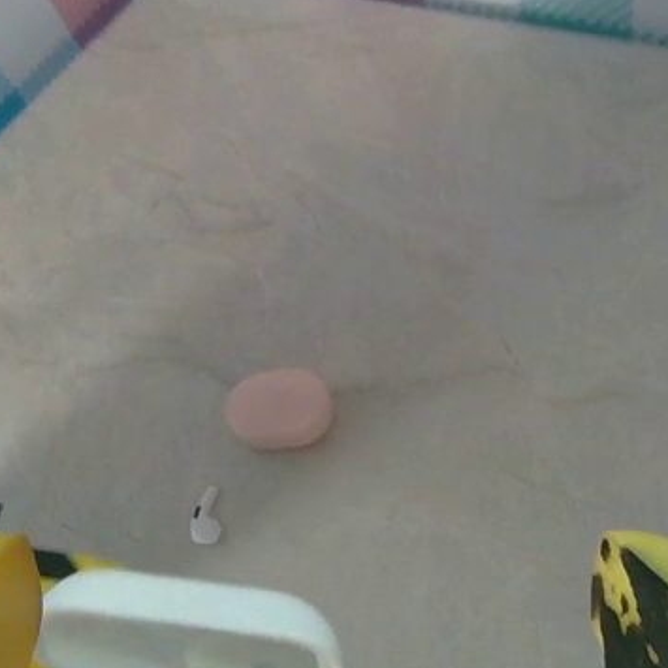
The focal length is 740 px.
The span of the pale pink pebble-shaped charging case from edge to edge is 2.4 inches.
